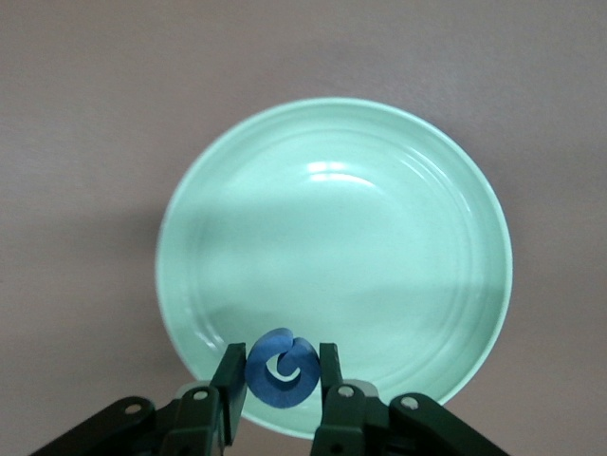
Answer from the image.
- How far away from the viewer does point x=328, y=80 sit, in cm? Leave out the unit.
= 21.3
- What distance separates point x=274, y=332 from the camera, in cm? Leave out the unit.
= 15.5
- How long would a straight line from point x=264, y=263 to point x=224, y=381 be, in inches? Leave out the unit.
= 4.1
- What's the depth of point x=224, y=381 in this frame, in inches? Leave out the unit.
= 5.0
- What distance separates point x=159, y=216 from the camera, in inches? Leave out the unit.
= 9.0
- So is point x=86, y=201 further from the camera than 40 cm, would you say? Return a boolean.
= False
